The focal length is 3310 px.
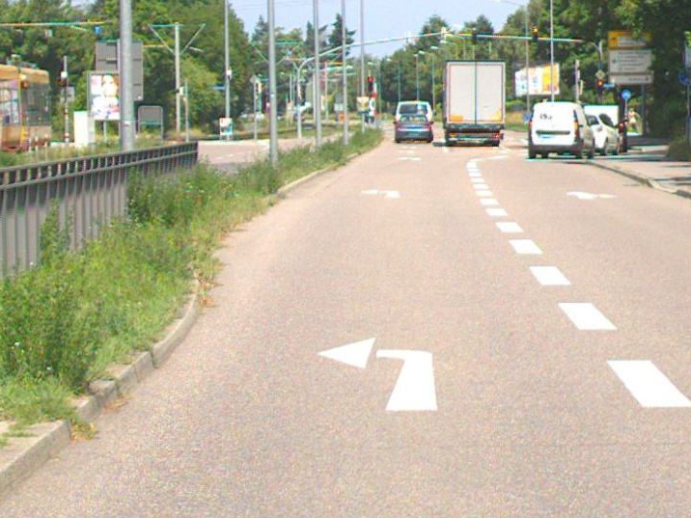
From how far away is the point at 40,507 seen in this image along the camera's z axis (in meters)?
12.4

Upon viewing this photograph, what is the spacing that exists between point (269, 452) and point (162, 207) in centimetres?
1614

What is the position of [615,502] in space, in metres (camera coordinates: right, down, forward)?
(1.02, 0.92, 12.59)

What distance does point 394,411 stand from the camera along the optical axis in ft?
53.7

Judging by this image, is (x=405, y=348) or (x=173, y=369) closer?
(x=173, y=369)

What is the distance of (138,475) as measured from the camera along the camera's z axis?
1352 cm

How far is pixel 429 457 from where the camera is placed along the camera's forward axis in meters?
14.1

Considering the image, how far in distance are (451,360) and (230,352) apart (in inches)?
56.8

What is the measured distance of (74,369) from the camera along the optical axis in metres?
15.9

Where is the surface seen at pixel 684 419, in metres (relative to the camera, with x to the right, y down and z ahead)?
(1.63, 0.76, 15.87)

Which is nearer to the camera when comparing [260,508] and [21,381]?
[260,508]

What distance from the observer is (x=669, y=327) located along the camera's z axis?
22.7m

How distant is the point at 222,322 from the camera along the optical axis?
75.1 feet

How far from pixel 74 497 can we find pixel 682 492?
2353 mm

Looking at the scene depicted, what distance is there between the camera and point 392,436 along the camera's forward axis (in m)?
15.1

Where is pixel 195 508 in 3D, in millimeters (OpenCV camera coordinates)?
(-561, 926, 12419)

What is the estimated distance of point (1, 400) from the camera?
15069mm

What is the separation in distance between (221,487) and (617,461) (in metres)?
1.88

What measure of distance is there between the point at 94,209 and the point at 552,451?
15.1 metres

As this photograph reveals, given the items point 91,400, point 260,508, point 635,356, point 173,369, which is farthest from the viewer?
point 635,356

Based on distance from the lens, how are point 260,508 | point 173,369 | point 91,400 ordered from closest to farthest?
point 260,508 < point 91,400 < point 173,369

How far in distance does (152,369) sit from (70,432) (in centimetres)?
337

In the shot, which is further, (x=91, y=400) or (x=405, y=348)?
(x=405, y=348)
